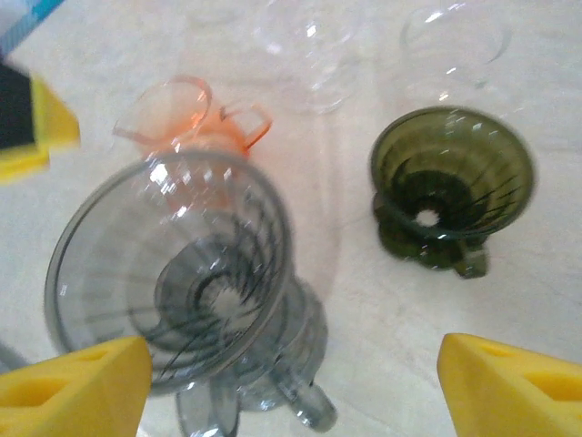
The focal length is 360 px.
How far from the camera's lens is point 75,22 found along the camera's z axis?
1.790 feet

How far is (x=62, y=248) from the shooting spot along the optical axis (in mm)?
151

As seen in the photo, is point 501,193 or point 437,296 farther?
point 437,296

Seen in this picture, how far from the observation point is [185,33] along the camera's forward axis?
0.488m

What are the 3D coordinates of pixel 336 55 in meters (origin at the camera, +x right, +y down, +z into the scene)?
(0.059, -0.195, 0.421)

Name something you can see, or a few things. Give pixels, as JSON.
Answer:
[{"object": "grey dripper", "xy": [173, 264]}]

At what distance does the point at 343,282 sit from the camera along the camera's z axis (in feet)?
0.987

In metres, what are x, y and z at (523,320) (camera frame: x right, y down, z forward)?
(0.178, 0.076, 0.266)

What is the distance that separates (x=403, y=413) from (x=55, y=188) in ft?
1.364

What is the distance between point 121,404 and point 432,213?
0.290m

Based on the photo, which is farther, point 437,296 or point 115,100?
point 115,100

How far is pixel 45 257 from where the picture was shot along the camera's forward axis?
0.362 meters

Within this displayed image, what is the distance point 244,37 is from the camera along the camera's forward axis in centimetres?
46.3

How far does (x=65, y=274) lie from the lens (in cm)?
15.0

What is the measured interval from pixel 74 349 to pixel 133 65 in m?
0.439

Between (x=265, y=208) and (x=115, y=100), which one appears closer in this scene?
(x=265, y=208)

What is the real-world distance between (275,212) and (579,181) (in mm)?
302

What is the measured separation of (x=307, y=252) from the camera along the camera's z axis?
1.044 ft
